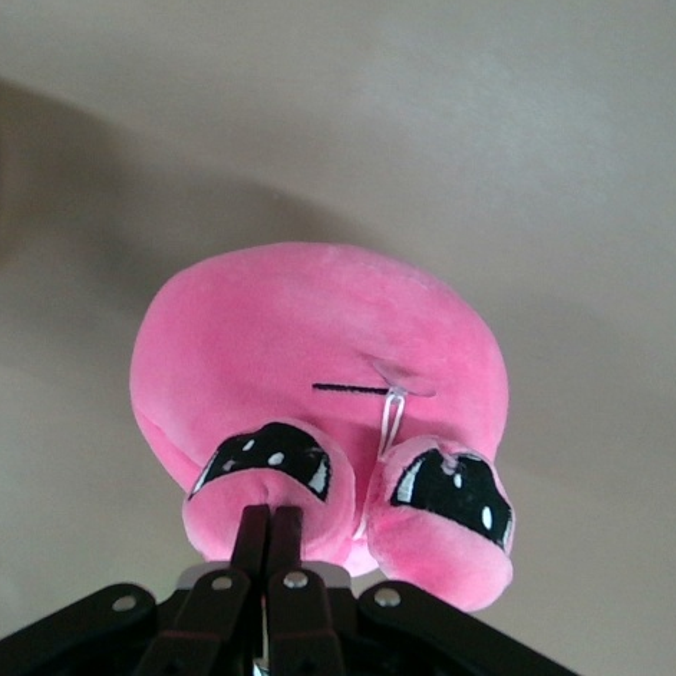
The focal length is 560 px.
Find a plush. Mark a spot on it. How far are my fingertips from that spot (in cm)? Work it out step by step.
Where the fingertips would meet: at (272, 536), depth: about 16.4 cm
Plush: at (320, 378), depth: about 20.6 cm
Ahead = object depth - fingertip depth = 20.6 - 16.4 = 4.2 cm
Right of the fingertips: about 1.5 cm
Down from the fingertips: about -4.3 cm
Distance = sqrt(ahead^2 + right^2 + down^2) = sqrt(4.2^2 + 1.5^2 + (-4.3)^2) = 6.2 cm
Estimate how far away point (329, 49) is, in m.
0.434
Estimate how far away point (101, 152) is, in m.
0.485
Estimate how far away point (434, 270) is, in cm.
49.1
